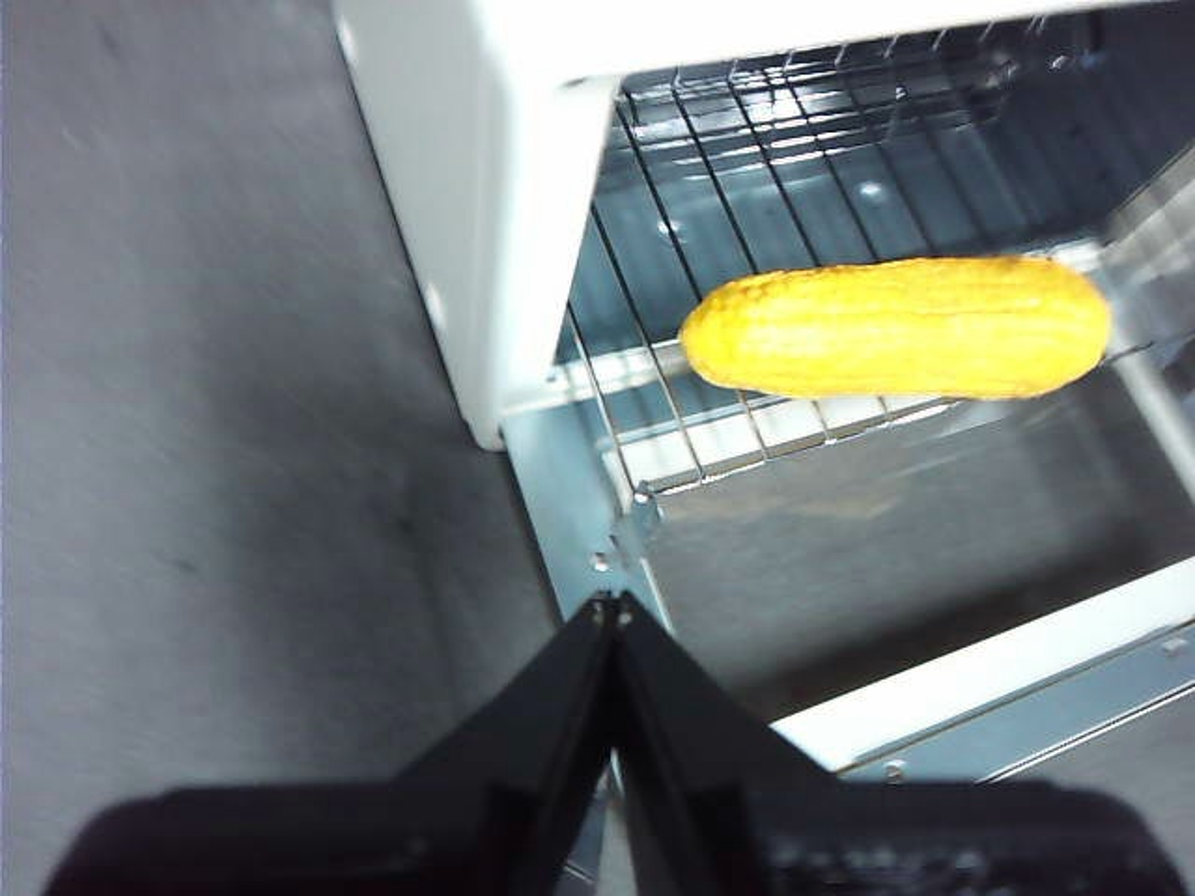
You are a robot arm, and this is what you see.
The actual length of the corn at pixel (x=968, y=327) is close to 13.1 centimetres.
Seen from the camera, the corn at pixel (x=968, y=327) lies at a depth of 26.1 centimetres.
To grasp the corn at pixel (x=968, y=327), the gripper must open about 4.2 centimetres.
